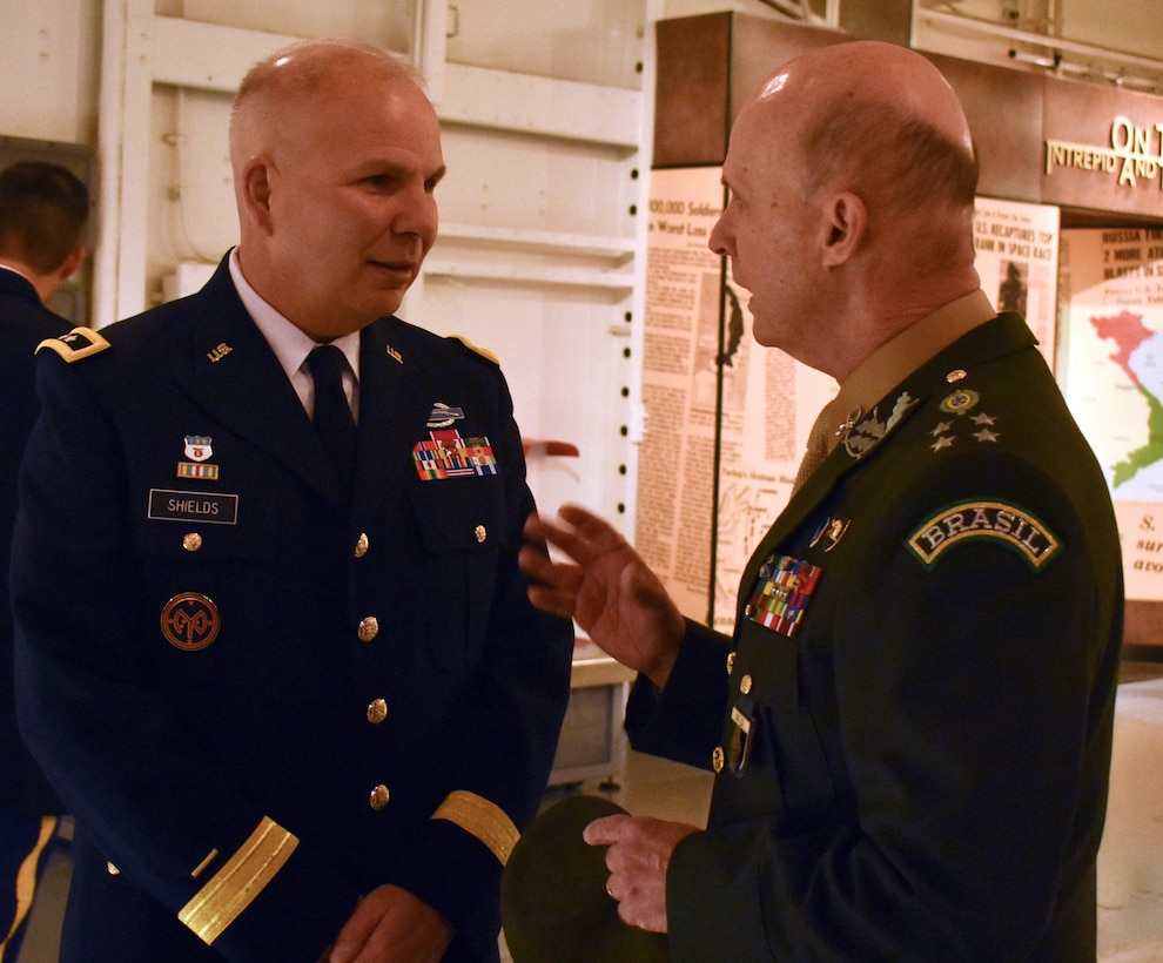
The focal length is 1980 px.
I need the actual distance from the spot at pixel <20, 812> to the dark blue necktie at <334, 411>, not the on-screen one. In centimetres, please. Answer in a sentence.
A straight line from the spot at pixel <20, 812> to the dark blue necktie at <334, 411> would be 115.2 centimetres long.
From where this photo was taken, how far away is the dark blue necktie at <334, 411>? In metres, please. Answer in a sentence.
The estimated depth of the dark blue necktie at <334, 411> from the camera is 2.255 metres.
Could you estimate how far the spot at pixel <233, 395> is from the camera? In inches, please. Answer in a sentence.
From the viewpoint of this photo, the spot at pixel <233, 395> is 86.8 inches away.
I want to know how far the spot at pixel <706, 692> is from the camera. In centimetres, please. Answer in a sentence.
Along the camera's viewing axis, the spot at pixel <706, 692> is 217.8 centimetres out.
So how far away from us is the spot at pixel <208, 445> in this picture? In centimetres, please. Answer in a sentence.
The spot at pixel <208, 445> has a depth from the camera of 218.6 centimetres.
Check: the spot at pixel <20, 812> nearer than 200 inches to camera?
Yes.
